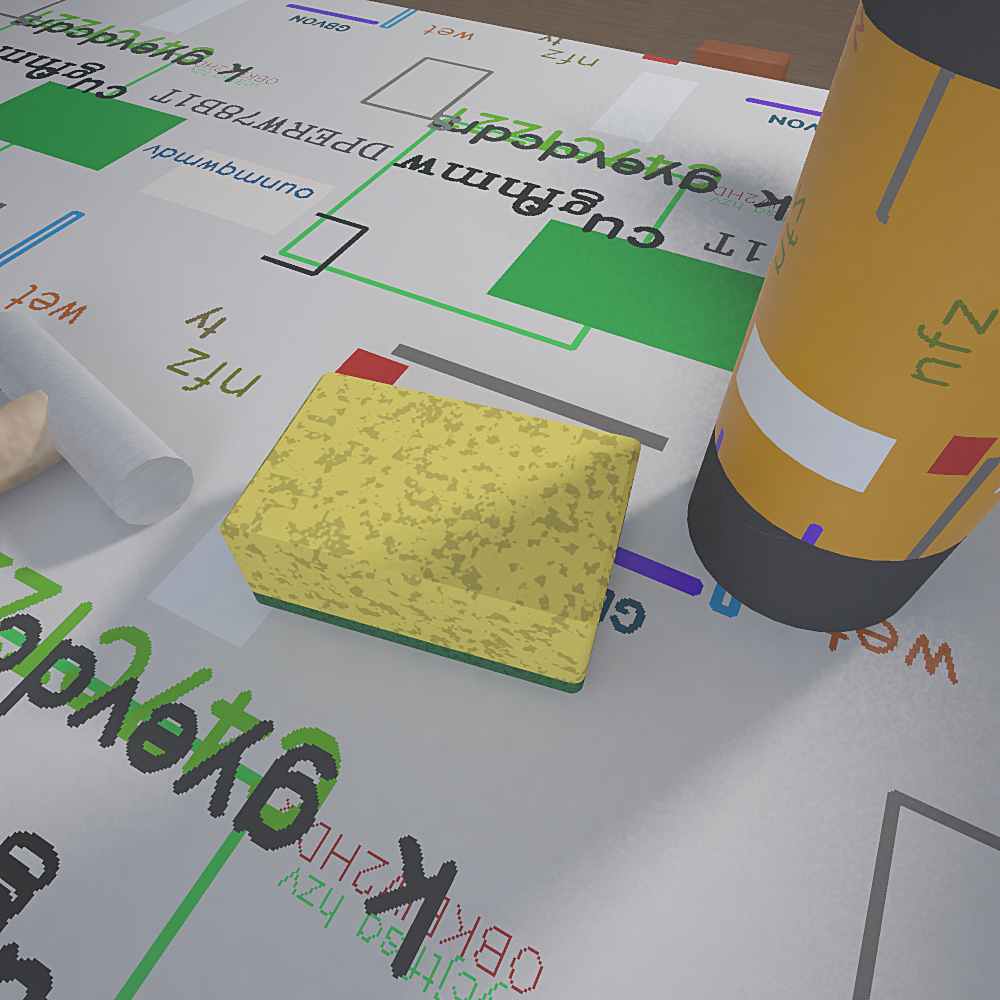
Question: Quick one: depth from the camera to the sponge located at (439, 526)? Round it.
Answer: 19 cm or so.

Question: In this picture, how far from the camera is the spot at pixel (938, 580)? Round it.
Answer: Estimated at 23 cm.

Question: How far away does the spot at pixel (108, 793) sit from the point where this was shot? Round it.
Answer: 19 cm from the camera.

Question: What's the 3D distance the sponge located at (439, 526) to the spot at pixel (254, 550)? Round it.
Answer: Just about 5 cm.

